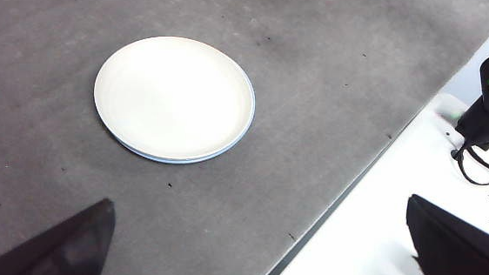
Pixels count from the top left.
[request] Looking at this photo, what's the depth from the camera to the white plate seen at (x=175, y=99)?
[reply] around 54 centimetres
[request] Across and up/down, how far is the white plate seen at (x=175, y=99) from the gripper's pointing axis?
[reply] left by 12 centimetres, down by 10 centimetres
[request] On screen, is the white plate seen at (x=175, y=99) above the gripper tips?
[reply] yes
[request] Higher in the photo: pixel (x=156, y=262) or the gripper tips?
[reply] the gripper tips
